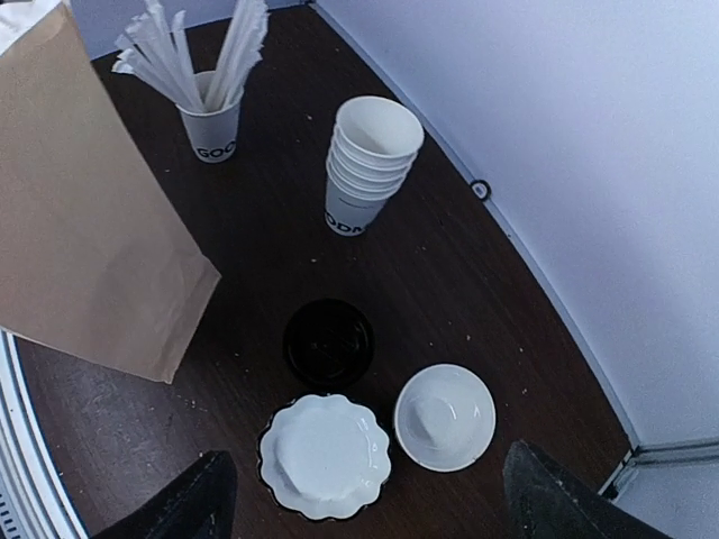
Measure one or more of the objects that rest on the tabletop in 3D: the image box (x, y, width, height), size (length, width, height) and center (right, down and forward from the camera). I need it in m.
white bowl: [260, 395, 131, 125]; [0.131, 0.131, 0.034]; [-0.039, 0.201, 0.373] m
white bowl: [394, 364, 101, 108]; [0.115, 0.110, 0.059]; [0.088, 0.169, 0.403] m

